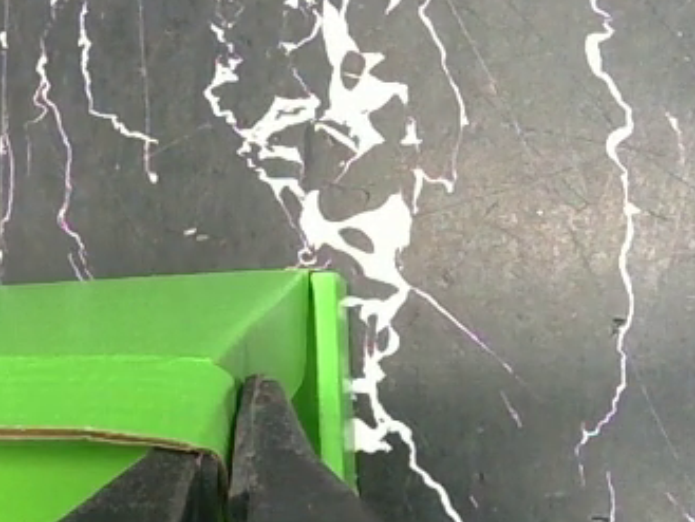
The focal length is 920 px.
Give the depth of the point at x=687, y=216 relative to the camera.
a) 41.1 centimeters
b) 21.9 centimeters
b
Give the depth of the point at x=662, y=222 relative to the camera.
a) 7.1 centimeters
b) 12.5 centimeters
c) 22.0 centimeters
c
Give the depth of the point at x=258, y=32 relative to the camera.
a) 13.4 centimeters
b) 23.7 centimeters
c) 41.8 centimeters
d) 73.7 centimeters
b
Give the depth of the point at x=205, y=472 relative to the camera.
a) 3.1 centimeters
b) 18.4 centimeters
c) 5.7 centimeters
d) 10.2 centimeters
d
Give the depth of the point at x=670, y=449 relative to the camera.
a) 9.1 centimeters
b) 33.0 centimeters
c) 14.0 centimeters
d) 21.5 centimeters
d
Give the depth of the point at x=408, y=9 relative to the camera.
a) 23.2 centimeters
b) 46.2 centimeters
a
